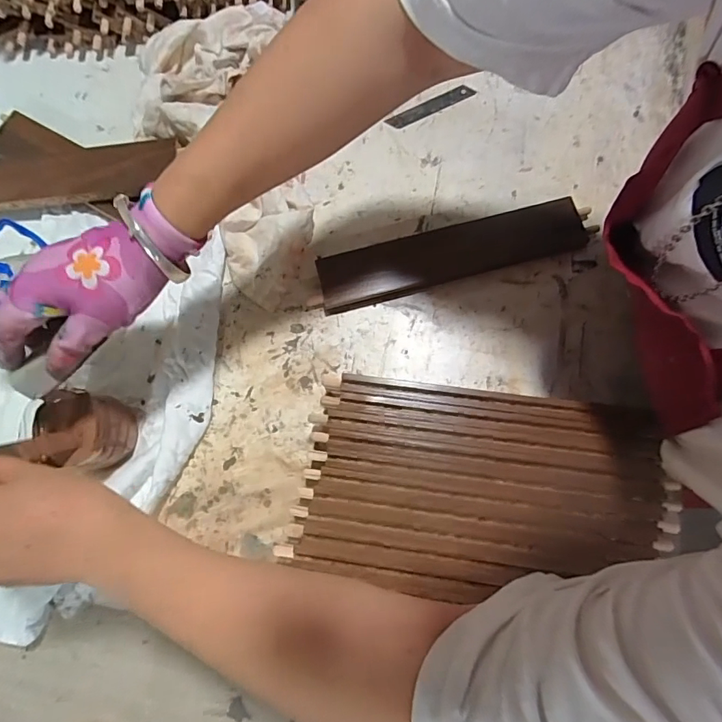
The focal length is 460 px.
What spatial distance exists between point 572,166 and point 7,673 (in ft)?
2.32

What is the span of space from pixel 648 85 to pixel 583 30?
33.9 cm

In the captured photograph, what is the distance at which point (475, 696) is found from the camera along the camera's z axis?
0.637 ft

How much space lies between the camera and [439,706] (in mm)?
197

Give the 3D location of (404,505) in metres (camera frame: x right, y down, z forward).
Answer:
(0.034, 0.113, 0.358)

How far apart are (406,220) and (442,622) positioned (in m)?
0.36

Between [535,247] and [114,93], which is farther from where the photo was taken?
[114,93]

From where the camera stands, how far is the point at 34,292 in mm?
284

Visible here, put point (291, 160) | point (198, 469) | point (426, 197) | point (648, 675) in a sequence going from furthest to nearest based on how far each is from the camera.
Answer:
point (426, 197)
point (198, 469)
point (291, 160)
point (648, 675)

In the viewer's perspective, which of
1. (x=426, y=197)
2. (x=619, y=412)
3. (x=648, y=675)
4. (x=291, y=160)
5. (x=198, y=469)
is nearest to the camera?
(x=648, y=675)

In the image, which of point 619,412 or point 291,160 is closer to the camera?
point 291,160

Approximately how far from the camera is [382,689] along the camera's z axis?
20.8 cm

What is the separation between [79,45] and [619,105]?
2.023 ft

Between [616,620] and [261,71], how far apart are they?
321 mm

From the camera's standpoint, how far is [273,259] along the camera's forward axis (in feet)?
1.47

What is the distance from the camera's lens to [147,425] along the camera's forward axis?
0.42 m

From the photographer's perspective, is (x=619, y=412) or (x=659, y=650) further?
(x=619, y=412)

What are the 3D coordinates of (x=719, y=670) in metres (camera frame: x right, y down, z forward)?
(0.121, 0.105, 0.155)

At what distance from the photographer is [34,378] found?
0.32 m

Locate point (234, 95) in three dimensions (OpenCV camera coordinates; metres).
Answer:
(-0.075, -0.158, 0.273)

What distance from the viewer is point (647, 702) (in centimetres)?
16.2

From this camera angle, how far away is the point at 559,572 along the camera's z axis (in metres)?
0.34

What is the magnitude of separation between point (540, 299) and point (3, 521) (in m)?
0.44
